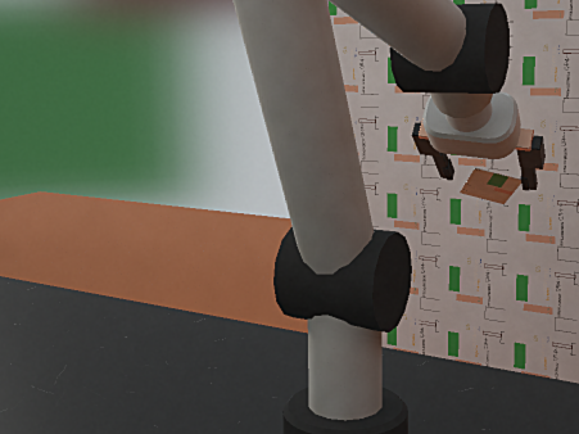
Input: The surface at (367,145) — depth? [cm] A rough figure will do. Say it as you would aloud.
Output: two hundred four centimetres
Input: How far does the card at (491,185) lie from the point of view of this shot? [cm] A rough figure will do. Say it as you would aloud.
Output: ninety-three centimetres
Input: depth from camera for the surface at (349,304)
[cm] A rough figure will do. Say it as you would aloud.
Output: fifty-eight centimetres
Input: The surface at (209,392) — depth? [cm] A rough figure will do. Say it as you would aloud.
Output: seventy-six centimetres
